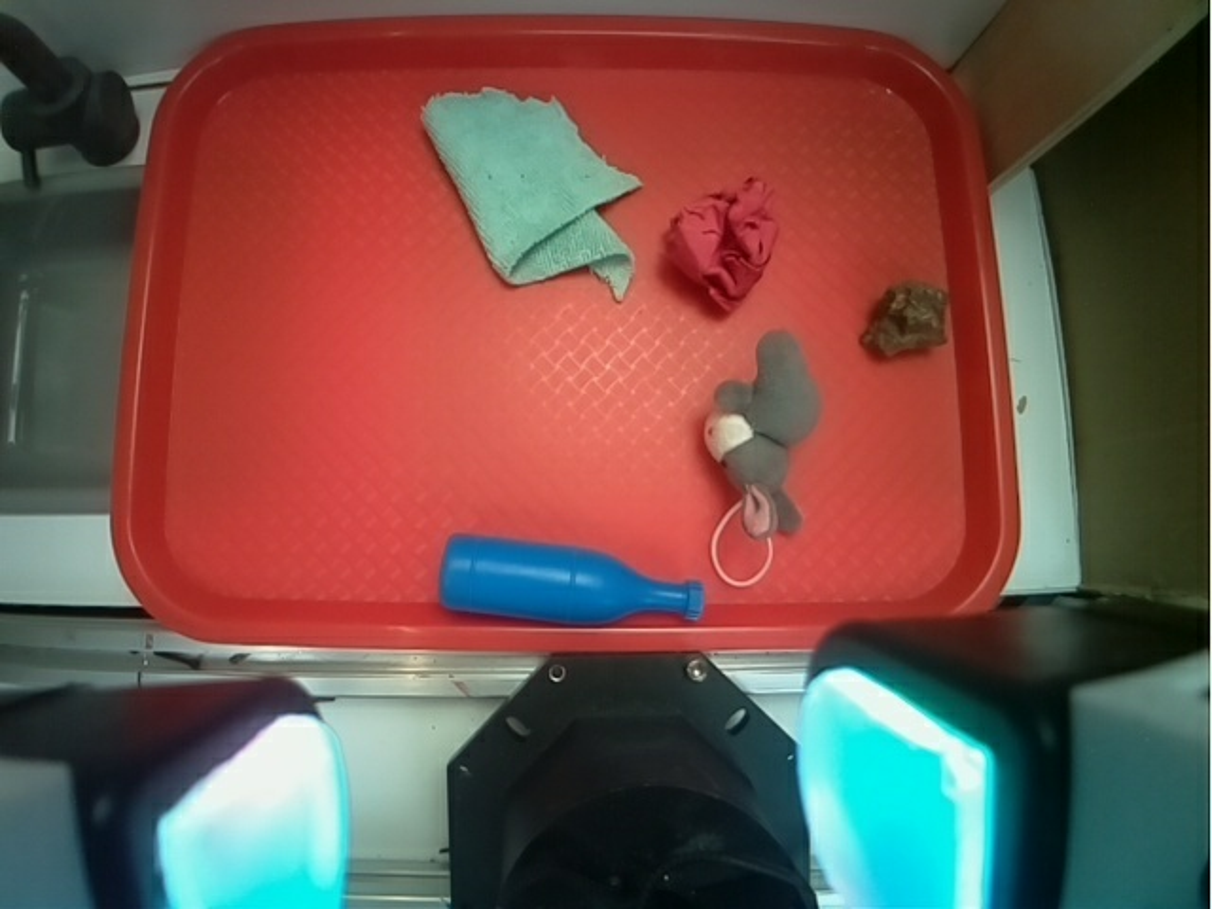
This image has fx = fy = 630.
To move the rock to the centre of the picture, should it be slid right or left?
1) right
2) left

2

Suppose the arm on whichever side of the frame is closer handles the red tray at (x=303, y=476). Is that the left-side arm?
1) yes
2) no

1

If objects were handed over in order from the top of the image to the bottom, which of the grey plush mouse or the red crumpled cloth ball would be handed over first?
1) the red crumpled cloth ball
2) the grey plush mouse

1

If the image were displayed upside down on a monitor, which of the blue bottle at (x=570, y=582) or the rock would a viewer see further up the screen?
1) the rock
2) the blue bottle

2

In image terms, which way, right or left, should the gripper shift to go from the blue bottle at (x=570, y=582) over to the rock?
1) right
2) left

1

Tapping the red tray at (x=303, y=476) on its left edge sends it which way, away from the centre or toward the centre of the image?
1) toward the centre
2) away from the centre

1

